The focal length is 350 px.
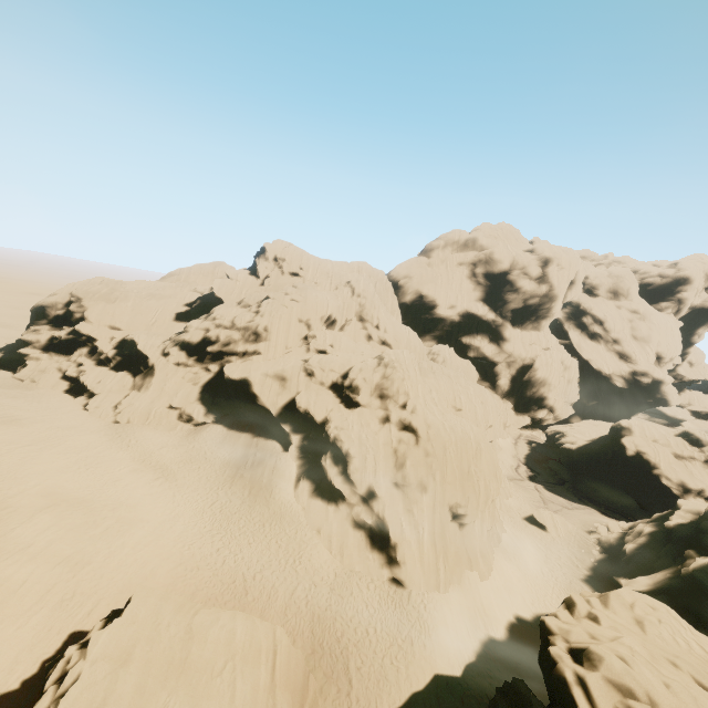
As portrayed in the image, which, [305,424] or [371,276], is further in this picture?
[371,276]

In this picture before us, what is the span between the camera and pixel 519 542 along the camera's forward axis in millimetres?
35375

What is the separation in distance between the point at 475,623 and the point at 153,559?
21202 mm

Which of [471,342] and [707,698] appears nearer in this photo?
[707,698]

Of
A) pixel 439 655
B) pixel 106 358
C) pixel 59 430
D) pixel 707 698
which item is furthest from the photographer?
pixel 106 358

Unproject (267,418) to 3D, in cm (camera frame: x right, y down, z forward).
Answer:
(-1013, 755, 4128)

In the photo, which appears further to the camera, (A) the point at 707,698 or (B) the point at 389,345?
(B) the point at 389,345

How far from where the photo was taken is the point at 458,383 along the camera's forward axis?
5159 centimetres

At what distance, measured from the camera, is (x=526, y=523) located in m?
39.8

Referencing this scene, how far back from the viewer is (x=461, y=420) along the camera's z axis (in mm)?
34906

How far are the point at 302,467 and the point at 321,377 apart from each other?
37.3ft

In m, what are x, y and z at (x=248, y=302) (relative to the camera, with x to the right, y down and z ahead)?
(-15.40, -7.50, 51.59)

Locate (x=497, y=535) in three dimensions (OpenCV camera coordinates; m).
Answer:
(13.72, 17.43, 33.91)

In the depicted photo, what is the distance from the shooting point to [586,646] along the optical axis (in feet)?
35.3

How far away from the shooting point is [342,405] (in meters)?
38.3

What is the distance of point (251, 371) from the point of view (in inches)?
1724

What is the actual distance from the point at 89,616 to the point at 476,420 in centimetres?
4212

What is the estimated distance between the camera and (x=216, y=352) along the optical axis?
1892 inches

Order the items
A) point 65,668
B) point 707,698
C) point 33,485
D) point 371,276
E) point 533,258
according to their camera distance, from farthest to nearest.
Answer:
point 533,258
point 371,276
point 33,485
point 65,668
point 707,698

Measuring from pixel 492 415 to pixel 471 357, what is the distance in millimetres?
25441

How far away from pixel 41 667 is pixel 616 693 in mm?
20515

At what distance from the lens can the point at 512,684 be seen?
1138 cm

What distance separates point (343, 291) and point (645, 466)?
48188 millimetres
